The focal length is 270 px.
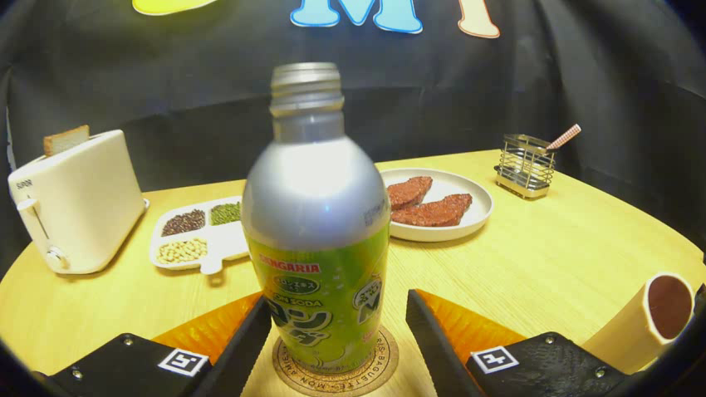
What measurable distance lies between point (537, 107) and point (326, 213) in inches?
39.95

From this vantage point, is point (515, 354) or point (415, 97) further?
point (415, 97)

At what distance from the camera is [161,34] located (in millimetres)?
332

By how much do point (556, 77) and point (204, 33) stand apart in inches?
41.84

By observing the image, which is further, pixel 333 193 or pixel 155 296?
pixel 155 296

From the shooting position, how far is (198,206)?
13.50 inches

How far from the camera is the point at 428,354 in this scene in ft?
0.331

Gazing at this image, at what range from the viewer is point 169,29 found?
0.334 metres

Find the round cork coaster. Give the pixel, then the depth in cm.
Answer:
(340, 382), 12.7 cm

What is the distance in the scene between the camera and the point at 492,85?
66.1 cm

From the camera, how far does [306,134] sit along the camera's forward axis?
89 mm

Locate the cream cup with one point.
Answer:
[647, 321]

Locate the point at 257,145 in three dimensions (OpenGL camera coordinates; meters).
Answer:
(-0.188, 0.119, -0.507)

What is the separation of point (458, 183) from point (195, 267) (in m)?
0.384

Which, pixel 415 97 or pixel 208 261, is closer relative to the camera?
pixel 208 261

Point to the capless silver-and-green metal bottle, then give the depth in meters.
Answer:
(317,237), 0.084 meters

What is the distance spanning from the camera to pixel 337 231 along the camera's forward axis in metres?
0.085

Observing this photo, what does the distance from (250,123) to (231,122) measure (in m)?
0.038

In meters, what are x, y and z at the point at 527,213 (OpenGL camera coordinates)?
(0.256, -0.026, -0.339)

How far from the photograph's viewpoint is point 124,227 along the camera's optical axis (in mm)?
250
